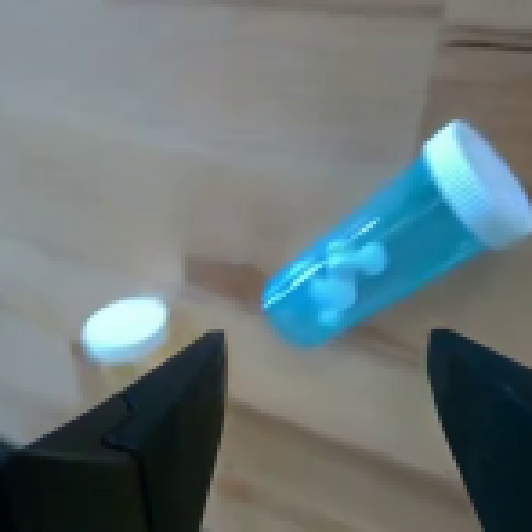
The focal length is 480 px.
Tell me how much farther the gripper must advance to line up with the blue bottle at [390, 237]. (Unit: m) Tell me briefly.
Roughly 0.006 m.
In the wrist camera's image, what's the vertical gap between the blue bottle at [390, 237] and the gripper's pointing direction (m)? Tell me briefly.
The blue bottle at [390, 237] is 0.025 m up.
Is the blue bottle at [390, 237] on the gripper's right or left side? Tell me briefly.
Right.
